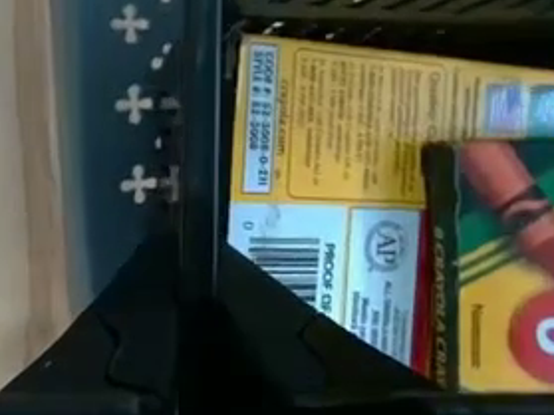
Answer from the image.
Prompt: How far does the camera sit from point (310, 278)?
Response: Around 12.0 cm.

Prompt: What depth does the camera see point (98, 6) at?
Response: Around 11.7 cm.

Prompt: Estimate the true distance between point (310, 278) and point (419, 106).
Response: Around 3.8 cm.

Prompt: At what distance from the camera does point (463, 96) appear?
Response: Around 13.0 cm.

